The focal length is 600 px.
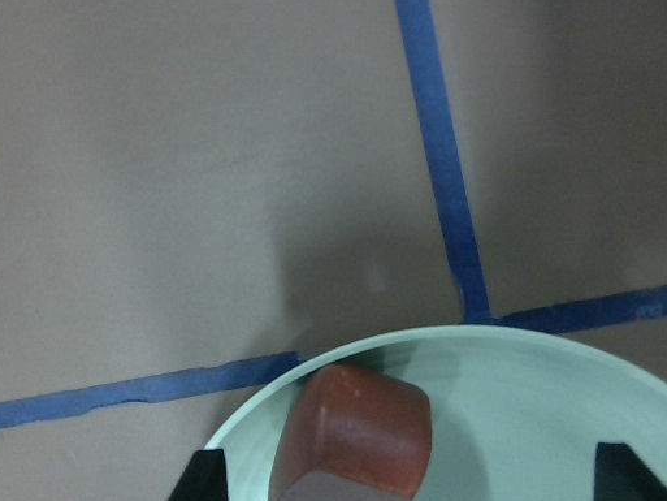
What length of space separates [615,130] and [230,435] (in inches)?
5.98

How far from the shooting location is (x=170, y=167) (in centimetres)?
20.0

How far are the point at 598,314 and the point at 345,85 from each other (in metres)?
0.108

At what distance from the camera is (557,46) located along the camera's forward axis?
0.577ft

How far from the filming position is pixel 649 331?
190mm

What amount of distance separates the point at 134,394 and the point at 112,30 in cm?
12.4

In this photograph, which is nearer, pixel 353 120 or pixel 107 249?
pixel 353 120

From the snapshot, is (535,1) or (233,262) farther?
(233,262)

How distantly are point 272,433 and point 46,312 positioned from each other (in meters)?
0.091

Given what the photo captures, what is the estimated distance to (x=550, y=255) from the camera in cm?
18.9

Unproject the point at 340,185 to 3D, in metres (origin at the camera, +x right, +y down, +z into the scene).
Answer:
(0.002, -0.021, 0.193)

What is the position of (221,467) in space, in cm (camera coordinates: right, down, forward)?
(-2.6, 5.1, 14.2)

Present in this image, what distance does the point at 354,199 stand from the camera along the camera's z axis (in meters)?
0.193

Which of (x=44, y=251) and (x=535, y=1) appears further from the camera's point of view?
(x=44, y=251)

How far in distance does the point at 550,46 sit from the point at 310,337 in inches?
4.69

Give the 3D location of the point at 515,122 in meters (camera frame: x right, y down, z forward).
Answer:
(0.056, -0.039, 0.182)

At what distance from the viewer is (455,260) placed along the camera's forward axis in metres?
0.193

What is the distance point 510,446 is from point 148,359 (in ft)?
0.418

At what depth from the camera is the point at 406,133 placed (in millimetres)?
187

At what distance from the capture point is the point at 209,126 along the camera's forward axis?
0.640 feet

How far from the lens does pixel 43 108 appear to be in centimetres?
20.1
